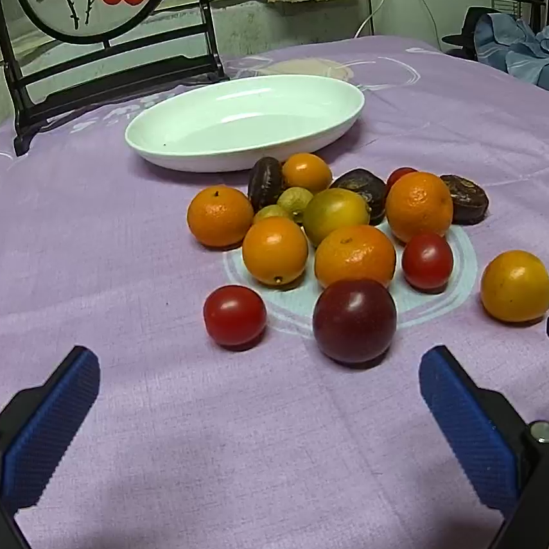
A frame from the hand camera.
From the camera's view, which side of the red tomato located at 234,310 faces away from the orange located at 359,252, right or left, so a sideways reach there won't hit the orange located at 359,252?

Left

Looking at a see-through print of this image from the printed side, is the orange located at 359,252 to the left or right of the red tomato located at 234,310?

Right

